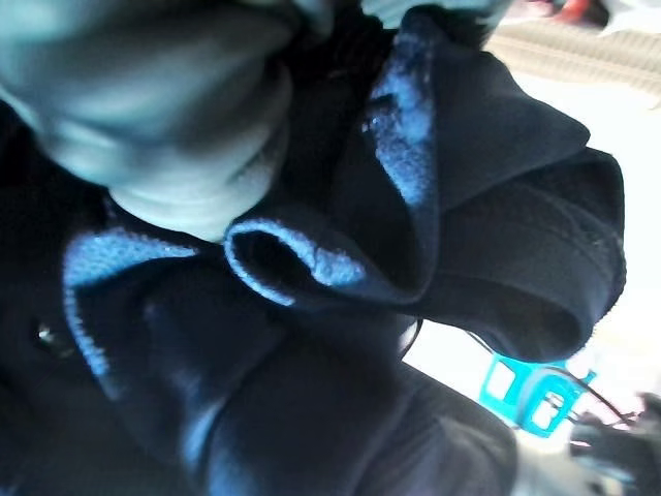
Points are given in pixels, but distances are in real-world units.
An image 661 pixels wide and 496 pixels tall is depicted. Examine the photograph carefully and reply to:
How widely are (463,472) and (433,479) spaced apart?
0.87 inches

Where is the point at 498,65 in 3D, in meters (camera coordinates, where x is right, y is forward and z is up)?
(0.048, 0.084, 0.051)

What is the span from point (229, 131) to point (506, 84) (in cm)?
7.2

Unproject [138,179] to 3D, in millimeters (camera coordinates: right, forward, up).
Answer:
(-37, 69, 18)

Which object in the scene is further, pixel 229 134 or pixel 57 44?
pixel 229 134

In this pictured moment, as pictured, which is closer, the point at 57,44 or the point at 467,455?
the point at 57,44

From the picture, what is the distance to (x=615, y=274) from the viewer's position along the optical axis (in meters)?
0.084

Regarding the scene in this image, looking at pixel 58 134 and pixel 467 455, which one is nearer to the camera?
pixel 58 134

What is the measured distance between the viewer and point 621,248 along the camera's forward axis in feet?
0.277

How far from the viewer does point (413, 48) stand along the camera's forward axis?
72 millimetres

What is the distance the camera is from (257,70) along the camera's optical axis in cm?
6.1

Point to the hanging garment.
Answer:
(465, 226)

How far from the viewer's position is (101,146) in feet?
0.203

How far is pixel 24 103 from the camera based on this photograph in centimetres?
5.4

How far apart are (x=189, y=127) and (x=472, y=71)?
0.069m

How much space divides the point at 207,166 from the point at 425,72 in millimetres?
52

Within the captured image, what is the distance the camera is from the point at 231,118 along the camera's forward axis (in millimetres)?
64

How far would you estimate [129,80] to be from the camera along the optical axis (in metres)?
0.051
